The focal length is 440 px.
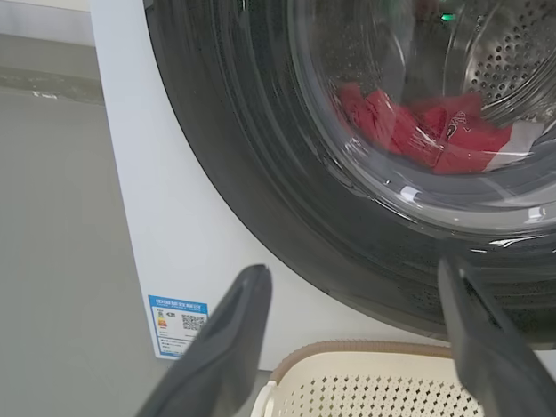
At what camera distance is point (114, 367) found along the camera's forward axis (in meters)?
0.554

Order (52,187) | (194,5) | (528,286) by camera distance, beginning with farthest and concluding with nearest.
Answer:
1. (52,187)
2. (528,286)
3. (194,5)

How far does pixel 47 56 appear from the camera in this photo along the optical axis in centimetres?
109.1

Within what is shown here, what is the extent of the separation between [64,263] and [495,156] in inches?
23.40

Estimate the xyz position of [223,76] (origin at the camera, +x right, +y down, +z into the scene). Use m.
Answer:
(-0.035, -0.088, 0.301)

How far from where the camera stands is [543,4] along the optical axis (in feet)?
0.975

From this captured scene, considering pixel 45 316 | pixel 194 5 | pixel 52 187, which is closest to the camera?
pixel 194 5

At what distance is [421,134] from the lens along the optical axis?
0.381 m

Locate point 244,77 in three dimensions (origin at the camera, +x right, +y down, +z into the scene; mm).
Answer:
(-23, -90, 309)

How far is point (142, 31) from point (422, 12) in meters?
0.208

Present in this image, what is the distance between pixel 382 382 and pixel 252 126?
0.304 m

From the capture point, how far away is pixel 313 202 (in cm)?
35.8

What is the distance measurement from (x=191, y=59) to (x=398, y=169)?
0.190 m

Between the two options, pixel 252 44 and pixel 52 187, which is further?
pixel 52 187

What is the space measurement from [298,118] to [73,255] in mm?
488

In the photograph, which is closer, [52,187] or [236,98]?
[236,98]

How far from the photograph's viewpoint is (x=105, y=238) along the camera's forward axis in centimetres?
72.2

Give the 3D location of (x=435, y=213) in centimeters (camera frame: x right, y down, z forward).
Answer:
(13.2, 0.5, 35.5)

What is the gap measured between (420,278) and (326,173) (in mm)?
118

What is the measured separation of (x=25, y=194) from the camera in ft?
2.620

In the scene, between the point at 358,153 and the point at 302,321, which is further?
the point at 302,321

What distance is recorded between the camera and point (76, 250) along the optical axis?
0.704m

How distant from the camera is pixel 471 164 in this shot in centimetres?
37.9
